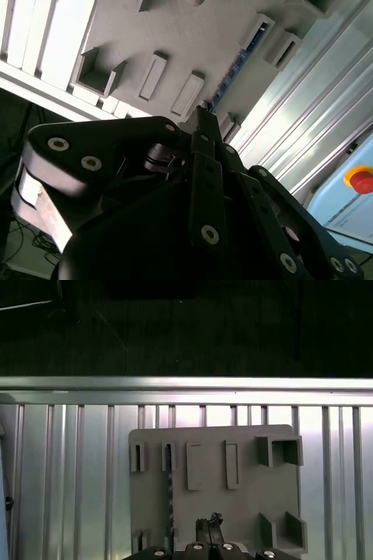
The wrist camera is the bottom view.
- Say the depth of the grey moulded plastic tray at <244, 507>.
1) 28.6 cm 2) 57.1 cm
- 1) 28.6 cm
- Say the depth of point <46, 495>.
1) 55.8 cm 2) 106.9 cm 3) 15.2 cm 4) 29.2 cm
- 4) 29.2 cm
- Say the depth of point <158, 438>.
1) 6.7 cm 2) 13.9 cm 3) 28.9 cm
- 3) 28.9 cm
